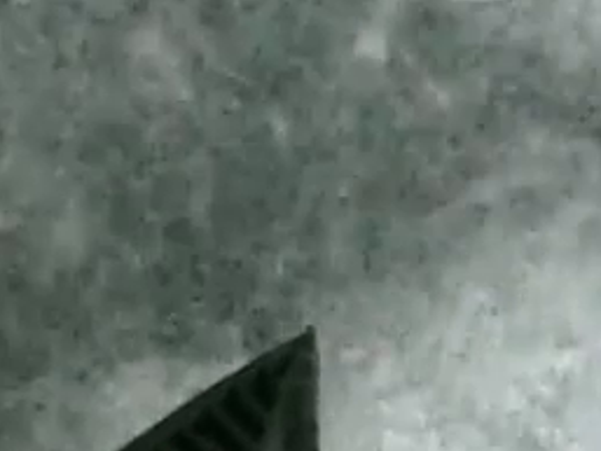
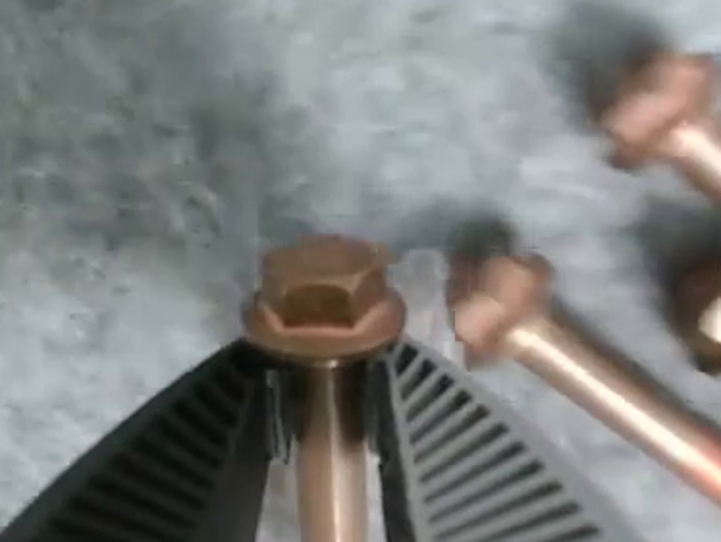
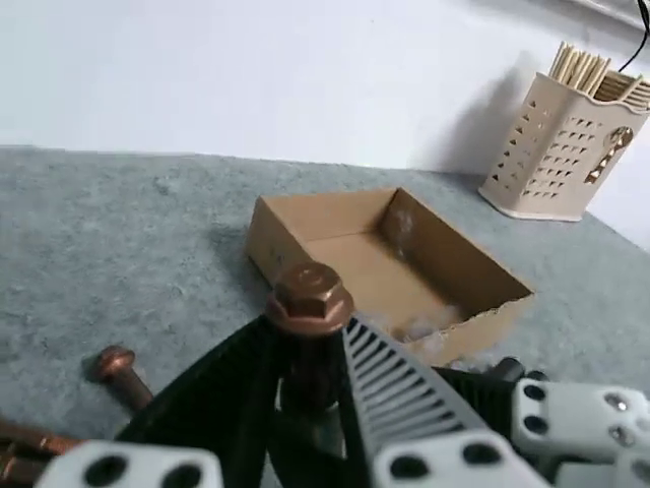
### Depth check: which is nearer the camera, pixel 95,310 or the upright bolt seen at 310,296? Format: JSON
{"answer": "upright bolt seen at 310,296"}

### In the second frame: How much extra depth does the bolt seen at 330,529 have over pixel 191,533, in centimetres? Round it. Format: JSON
{"answer_cm": 4}

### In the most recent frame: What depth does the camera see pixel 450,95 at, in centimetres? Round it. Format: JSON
{"answer_cm": 61}

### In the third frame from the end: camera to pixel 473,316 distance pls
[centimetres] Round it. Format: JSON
{"answer_cm": 14}

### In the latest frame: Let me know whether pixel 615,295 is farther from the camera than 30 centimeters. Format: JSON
{"answer": true}

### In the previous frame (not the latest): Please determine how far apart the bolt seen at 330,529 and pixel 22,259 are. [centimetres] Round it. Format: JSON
{"answer_cm": 7}

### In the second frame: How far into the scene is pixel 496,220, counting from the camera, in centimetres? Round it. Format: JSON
{"answer_cm": 14}

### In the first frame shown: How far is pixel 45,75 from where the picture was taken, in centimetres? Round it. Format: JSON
{"answer_cm": 13}

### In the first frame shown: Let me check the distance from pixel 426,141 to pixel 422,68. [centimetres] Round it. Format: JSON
{"answer_cm": 1}

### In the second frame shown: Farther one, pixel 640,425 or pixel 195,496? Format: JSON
{"answer": "pixel 640,425"}

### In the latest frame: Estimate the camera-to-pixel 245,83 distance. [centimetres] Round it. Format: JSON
{"answer_cm": 49}

